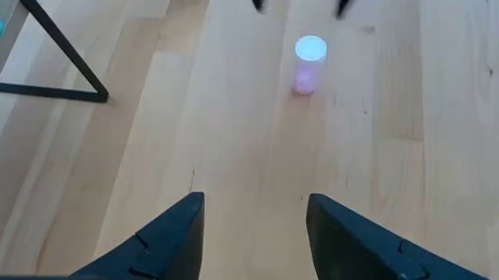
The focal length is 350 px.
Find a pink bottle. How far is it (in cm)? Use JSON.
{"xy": [311, 47], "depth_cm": 30.6}
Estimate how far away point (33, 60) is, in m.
0.409
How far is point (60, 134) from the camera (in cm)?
36.8
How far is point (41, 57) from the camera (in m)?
0.409
